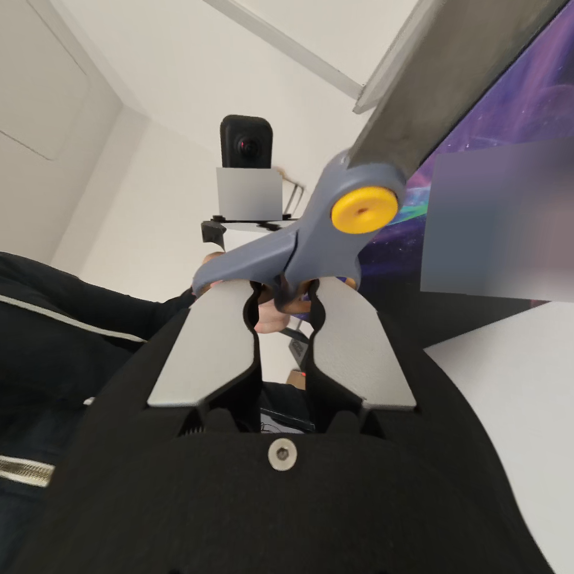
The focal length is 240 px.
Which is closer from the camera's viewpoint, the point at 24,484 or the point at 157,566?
the point at 157,566

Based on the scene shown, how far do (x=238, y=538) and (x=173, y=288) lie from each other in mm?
1742

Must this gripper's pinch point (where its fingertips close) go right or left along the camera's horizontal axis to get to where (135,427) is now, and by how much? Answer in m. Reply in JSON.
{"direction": "left", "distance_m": 0.033}

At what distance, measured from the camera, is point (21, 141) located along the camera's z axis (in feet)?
3.347

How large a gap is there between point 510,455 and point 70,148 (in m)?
1.909

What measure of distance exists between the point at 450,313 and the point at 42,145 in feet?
5.591

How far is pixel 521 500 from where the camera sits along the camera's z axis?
0.690 ft

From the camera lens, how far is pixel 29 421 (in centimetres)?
20.8

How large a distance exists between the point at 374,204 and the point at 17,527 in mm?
305

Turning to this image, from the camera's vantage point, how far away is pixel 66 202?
1.390 meters

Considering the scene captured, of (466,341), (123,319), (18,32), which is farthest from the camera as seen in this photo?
(18,32)

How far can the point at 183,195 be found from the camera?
156.3cm

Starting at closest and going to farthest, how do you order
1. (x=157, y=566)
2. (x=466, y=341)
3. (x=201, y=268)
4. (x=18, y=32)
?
(x=157, y=566), (x=201, y=268), (x=466, y=341), (x=18, y=32)

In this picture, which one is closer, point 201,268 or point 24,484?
point 201,268

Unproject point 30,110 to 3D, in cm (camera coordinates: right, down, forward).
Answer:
(-107.2, -73.8, 100.8)

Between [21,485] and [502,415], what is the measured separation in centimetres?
42.7

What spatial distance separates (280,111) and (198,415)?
45.54 inches

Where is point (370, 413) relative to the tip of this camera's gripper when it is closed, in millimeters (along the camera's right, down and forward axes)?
(23, 42, -81)

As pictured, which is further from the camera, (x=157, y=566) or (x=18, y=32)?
(x=18, y=32)

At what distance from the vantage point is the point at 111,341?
329 mm

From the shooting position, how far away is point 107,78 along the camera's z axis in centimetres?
125.8

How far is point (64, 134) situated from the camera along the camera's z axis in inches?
47.16

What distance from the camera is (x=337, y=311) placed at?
0.093 m

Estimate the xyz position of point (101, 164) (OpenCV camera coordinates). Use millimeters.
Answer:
(-1140, -751, 1478)

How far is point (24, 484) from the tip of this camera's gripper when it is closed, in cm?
25.6

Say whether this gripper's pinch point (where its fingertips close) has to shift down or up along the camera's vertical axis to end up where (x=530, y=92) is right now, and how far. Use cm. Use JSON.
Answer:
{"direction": "up", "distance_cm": 10.0}

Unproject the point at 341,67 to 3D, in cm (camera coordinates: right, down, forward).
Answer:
(15.6, -62.6, 68.8)
